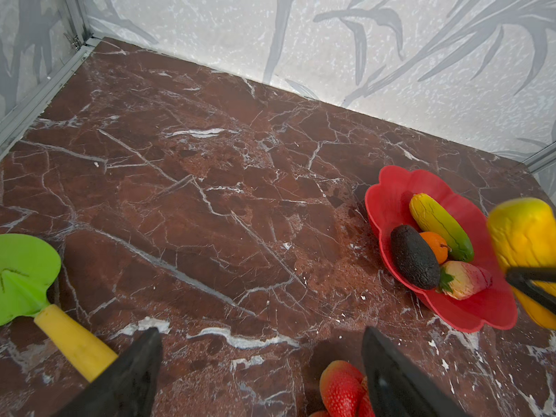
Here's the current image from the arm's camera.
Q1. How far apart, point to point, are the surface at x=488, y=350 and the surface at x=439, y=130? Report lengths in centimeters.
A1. 51.3

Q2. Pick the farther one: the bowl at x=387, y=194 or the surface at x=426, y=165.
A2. surface at x=426, y=165

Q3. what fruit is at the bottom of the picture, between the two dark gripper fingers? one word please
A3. strawberry

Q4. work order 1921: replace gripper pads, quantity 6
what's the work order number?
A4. work order 1921

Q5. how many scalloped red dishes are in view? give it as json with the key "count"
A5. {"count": 1}

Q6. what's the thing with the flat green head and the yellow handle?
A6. it looks like a toy shovel or spatula.

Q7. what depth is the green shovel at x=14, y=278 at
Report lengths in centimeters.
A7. 19.3

